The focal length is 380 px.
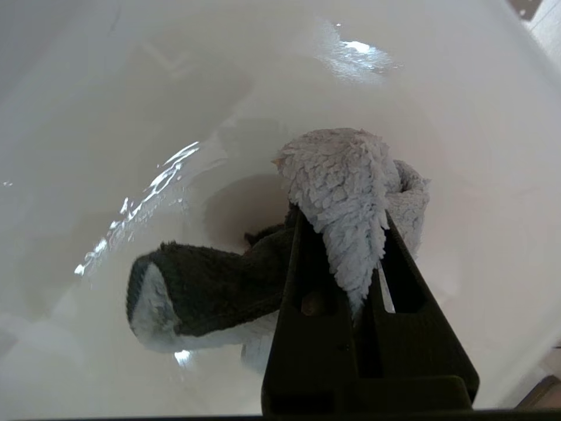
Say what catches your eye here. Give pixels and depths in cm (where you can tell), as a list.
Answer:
- towel (347,175)
- counter (494,146): 19.8 cm

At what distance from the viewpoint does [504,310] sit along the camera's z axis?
0.21m

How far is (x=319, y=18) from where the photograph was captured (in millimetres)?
183

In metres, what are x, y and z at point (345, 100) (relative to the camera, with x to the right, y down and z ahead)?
(0.034, -0.056, 0.190)

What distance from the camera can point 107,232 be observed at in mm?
197

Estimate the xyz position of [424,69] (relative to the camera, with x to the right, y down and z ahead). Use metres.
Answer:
(0.075, -0.074, 0.190)

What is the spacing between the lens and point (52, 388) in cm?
21.0

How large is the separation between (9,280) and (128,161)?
8.6 cm

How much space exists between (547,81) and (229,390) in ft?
0.81

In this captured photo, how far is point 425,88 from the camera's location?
0.627ft

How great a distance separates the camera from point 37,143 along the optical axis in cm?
19.0

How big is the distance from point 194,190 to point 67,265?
0.246 ft

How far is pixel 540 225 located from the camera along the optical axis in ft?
0.68

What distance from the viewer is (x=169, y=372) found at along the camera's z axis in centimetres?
21.1

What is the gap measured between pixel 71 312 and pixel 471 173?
0.23m
